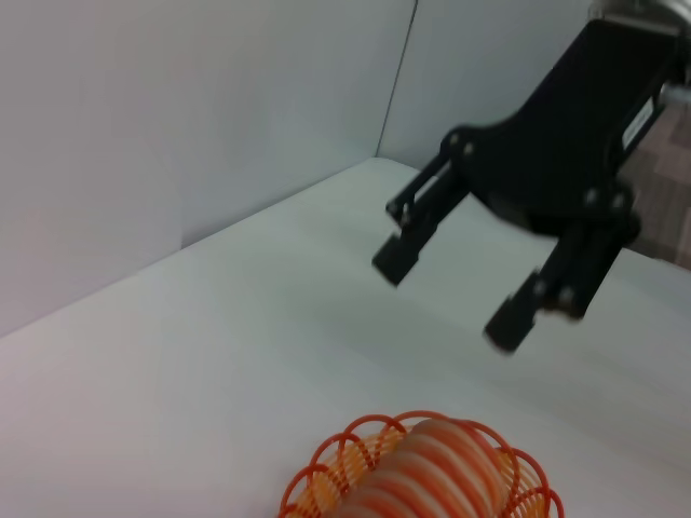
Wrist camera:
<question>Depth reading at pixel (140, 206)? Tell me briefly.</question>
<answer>The distance between the lens and pixel (140, 206) is 514 millimeters.</answer>
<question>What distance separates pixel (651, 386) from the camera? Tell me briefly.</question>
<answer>Pixel (651, 386) is at a depth of 538 millimeters.</answer>
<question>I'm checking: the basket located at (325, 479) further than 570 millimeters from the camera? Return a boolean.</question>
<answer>false</answer>
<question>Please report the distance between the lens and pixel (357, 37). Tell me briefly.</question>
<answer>The z-distance from the camera to pixel (357, 37) is 704 millimeters.</answer>
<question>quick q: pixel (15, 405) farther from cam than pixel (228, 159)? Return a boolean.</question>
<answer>false</answer>
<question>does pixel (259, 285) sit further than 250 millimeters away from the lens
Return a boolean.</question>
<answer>true</answer>
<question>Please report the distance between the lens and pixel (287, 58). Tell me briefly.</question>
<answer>The photo places pixel (287, 58) at a depth of 602 millimeters.</answer>
